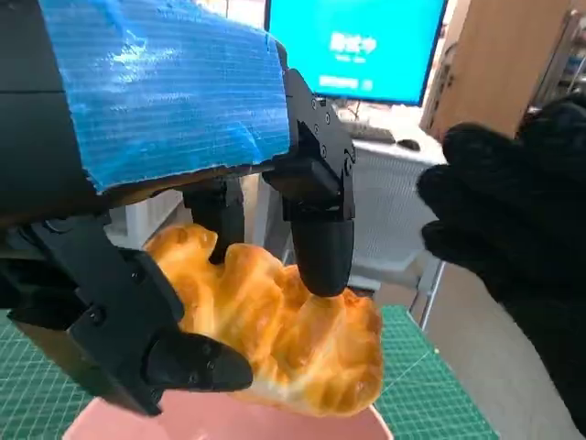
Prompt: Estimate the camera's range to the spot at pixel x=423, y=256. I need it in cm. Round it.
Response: 110 cm

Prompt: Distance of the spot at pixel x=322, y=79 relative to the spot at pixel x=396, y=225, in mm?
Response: 560 mm

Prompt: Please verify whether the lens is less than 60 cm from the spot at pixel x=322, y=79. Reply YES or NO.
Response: NO

